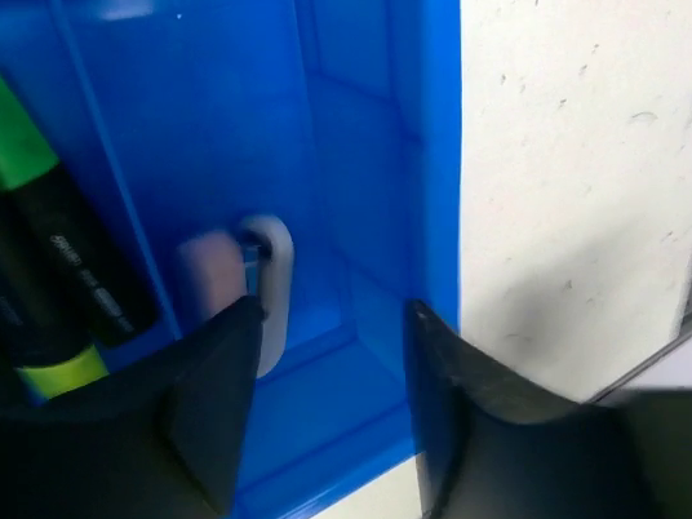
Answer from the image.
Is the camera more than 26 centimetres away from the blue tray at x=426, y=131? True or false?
false
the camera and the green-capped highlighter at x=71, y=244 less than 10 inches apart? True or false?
true
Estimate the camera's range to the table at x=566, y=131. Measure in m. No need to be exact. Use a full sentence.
The z-distance from the camera to the table at x=566, y=131 is 0.30 metres.
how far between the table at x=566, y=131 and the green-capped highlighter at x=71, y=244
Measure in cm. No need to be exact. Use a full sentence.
The direct distance between the table at x=566, y=131 and the green-capped highlighter at x=71, y=244 works out to 27 centimetres.
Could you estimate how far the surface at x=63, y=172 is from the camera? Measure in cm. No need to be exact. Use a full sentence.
The camera is separated from the surface at x=63, y=172 by 16 centimetres.
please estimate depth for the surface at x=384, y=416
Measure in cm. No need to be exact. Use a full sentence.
The distance from the camera to the surface at x=384, y=416 is 21 centimetres.
